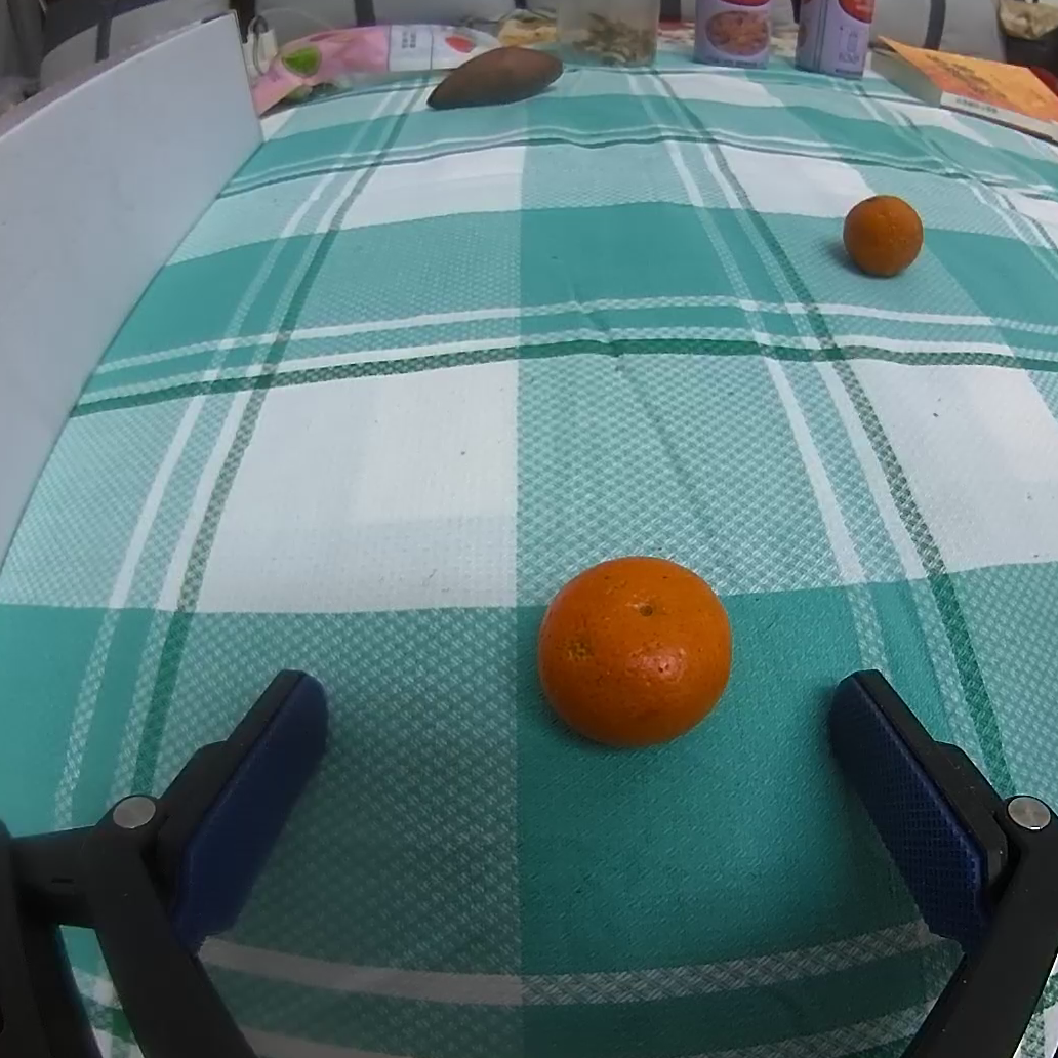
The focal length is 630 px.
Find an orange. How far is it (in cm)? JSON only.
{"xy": [634, 639], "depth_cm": 9.5}
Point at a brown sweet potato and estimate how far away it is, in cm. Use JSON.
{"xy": [509, 75], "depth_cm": 32.7}
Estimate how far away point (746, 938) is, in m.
0.08
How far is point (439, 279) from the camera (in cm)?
20.4
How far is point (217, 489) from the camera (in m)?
0.15
